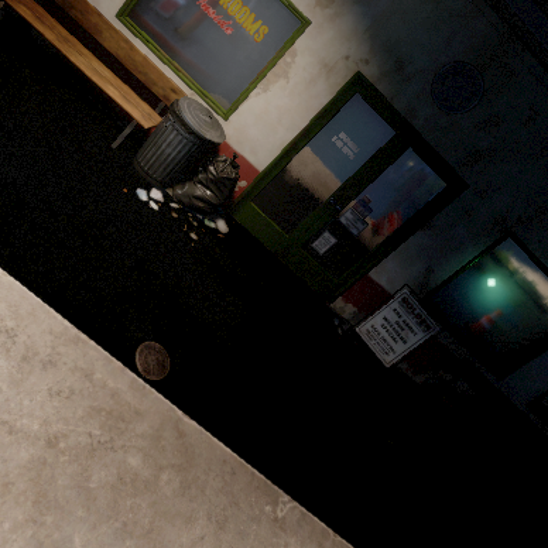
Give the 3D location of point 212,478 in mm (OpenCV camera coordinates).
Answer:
(-390, 1368, 3452)

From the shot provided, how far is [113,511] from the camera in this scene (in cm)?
292

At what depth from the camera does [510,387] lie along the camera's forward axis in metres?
6.40

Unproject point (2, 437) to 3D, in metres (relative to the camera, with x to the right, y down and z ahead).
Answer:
(-1.41, 0.83, 2.79)

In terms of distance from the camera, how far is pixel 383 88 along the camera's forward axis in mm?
4892

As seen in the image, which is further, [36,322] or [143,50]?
[143,50]

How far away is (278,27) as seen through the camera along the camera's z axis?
193 inches

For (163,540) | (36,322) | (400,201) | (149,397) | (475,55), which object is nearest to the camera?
(163,540)

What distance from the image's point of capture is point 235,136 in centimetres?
561

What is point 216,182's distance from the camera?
5466mm

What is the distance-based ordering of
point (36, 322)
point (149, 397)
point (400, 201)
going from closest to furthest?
point (36, 322) → point (149, 397) → point (400, 201)

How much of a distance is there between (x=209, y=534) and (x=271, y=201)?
12.6 feet

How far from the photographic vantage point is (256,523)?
3.46 meters

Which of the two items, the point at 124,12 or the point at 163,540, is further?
the point at 124,12

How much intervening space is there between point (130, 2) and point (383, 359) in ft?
17.7

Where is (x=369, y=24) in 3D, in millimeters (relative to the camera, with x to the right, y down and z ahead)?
(1057, -2793, 4610)

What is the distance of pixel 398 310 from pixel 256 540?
3.27 m

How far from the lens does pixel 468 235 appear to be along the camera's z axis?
548 cm

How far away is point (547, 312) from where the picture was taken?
5.78 m

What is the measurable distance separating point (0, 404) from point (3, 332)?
0.46 metres

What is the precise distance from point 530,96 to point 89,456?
5.20 meters

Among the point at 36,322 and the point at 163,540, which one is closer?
the point at 163,540

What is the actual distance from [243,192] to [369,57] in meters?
2.33
